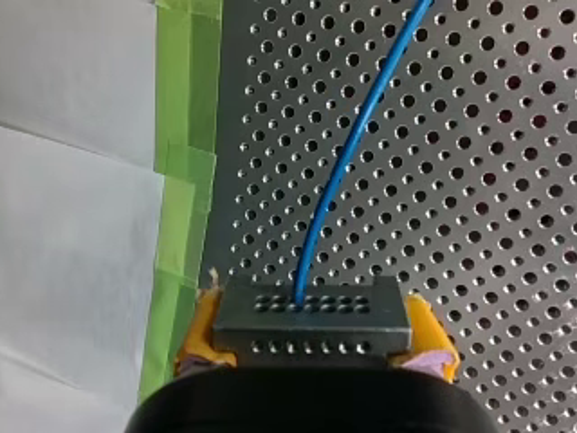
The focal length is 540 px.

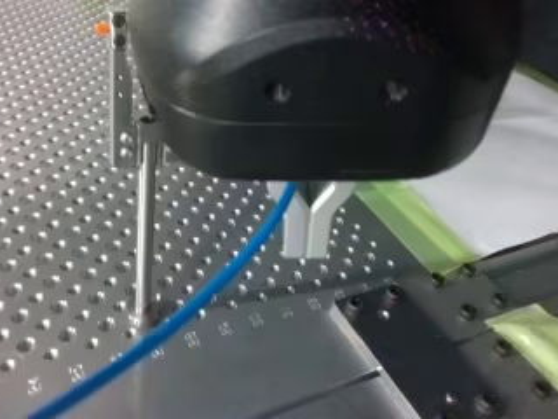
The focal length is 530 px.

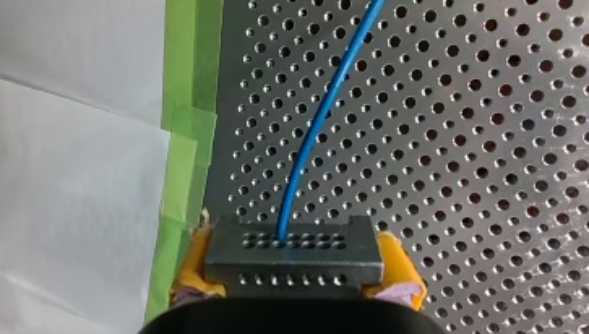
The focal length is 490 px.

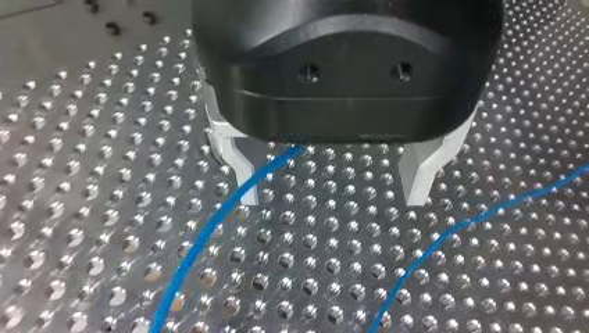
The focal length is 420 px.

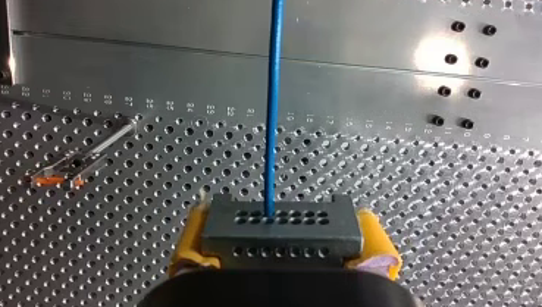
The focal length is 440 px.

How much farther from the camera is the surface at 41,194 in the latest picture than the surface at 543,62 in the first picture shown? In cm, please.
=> 14.6 cm
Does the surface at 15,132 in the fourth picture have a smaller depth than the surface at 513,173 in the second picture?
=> Yes
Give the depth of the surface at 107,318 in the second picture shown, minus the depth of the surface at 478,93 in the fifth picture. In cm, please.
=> -14.4 cm
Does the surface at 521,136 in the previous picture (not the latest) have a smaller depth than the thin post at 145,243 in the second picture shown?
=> No
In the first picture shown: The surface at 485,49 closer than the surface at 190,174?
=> Yes
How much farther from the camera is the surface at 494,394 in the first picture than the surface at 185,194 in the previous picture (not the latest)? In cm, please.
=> 13.5 cm
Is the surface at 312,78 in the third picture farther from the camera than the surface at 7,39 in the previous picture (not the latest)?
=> Yes
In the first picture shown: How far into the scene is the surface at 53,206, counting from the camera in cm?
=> Approx. 47.8 cm
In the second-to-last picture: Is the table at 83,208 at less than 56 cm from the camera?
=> Yes
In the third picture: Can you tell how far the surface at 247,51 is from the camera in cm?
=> Approx. 38.6 cm
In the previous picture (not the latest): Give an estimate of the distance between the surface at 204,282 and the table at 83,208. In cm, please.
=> Approx. 7.8 cm
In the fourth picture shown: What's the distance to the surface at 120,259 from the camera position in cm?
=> Approx. 22.1 cm
